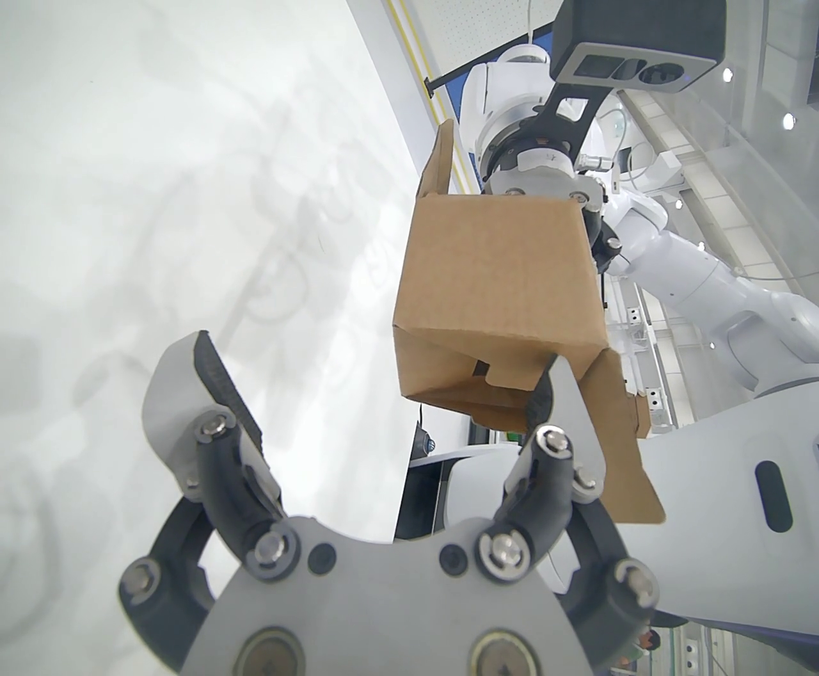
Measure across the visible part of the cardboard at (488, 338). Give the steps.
Real size ~ 8.7 cm
Opposite edges: (397, 364), (601, 308)
Size in pixels = sqrt((601 - 397)**2 + (364 - 308)**2) = 212 px
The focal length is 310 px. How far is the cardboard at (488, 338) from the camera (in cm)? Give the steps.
Depth = focal length * real size / size in pixels = 310 * 8.7 / 212 = 12.7 cm
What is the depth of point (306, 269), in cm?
30.1
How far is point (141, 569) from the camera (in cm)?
6.1
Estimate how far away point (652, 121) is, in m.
4.510
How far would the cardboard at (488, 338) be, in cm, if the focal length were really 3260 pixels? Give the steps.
Depth = focal length * real size / size in pixels = 3260 * 8.7 / 212 = 133.8 cm
